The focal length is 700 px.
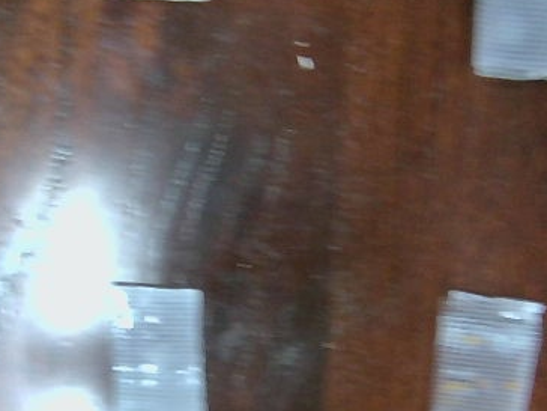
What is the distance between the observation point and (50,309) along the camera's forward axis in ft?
0.794

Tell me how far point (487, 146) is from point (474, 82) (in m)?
0.023

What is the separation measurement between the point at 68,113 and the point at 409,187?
0.392 ft

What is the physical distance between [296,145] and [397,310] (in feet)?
0.230

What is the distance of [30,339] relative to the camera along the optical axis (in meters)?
0.243

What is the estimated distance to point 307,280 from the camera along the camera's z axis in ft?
0.821

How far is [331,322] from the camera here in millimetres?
253

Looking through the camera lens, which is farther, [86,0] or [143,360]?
[143,360]

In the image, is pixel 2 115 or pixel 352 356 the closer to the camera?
pixel 2 115

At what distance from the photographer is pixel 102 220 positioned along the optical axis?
239 millimetres

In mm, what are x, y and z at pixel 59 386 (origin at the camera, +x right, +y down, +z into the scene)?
(-77, 65, 247)

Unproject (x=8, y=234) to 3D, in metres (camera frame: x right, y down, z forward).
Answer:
(-0.091, 0.010, 0.237)

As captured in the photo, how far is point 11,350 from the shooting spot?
24.3 centimetres

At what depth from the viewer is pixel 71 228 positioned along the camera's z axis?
238mm

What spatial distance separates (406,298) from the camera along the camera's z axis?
0.254 m

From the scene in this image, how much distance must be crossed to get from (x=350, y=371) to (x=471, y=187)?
0.078 m

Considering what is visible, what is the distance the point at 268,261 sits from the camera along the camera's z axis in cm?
24.8

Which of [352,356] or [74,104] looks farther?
[352,356]

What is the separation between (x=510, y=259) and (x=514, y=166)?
1.31 inches

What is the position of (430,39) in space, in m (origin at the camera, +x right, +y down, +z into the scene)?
(0.053, -0.056, 0.243)

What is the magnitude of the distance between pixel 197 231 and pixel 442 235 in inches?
3.42
